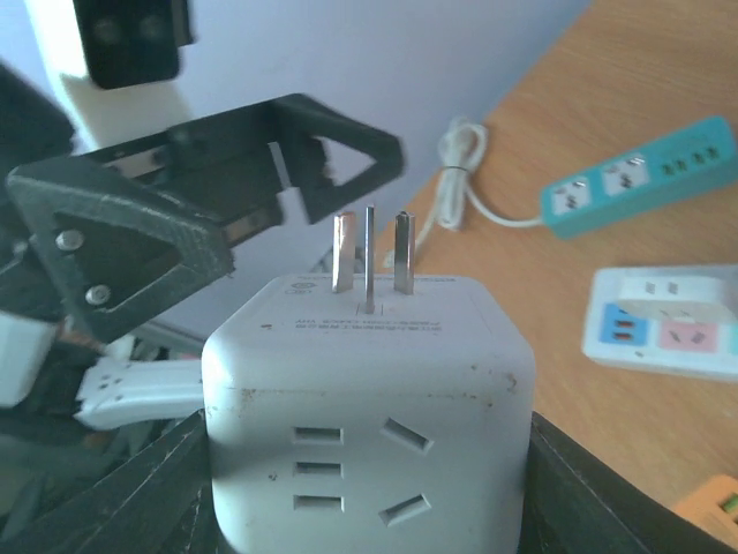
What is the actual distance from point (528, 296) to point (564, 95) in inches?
10.10

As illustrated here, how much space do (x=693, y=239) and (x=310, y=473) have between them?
15.96 inches

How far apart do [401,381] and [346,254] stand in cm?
3.7

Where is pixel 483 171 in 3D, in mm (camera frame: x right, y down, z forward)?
(152, -132, 584)

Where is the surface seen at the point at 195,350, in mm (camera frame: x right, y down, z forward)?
(-281, 126, 747)

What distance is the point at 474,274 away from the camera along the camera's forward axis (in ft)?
1.72

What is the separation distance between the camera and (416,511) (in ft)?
0.25

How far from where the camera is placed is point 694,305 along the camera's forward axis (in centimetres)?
27.5

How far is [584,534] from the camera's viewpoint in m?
0.06

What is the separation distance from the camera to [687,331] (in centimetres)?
31.5

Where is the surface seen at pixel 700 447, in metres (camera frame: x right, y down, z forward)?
(0.229, 0.119, 0.307)

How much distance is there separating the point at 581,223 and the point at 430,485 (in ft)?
1.36

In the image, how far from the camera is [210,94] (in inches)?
22.32

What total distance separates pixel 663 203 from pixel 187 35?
39.3 centimetres

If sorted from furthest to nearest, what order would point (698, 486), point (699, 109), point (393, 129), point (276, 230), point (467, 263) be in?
point (276, 230) > point (393, 129) > point (467, 263) > point (699, 109) > point (698, 486)

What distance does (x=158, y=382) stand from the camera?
0.45m

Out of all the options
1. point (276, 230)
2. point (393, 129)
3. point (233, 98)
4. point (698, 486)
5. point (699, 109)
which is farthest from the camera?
point (276, 230)

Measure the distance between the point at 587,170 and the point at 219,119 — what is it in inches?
14.17

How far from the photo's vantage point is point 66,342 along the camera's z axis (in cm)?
47.1

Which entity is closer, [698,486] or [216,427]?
[216,427]

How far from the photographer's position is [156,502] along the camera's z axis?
0.06 meters

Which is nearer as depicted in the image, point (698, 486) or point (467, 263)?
point (698, 486)

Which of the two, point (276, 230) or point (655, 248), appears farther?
point (276, 230)
